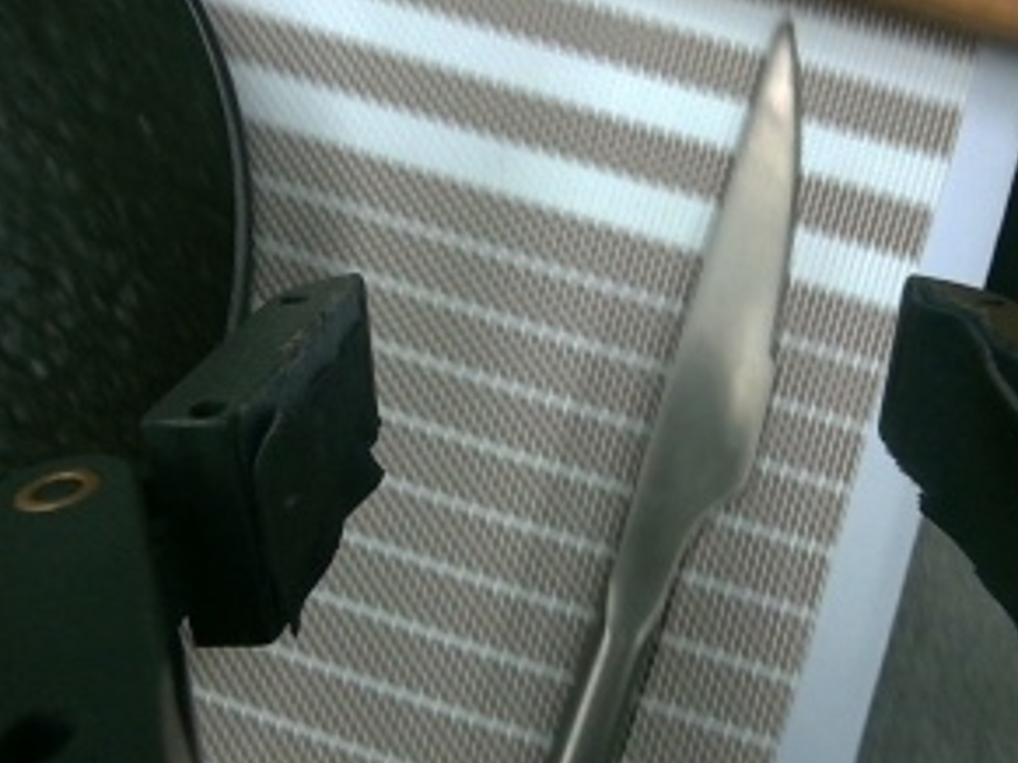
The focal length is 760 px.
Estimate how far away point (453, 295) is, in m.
0.159
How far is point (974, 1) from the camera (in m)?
0.155
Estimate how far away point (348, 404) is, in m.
0.095
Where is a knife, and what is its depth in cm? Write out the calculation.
Location: (711, 407)
Edges: (666, 396), (760, 424)
Size in the image = sqrt((760 - 666)^2 + (424 - 396)^2) = 98 px
Actual size ≈ 2.0 cm
Depth = focal length * actual size / size in the image = 760 * 2.0 / 98 = 15.5 cm
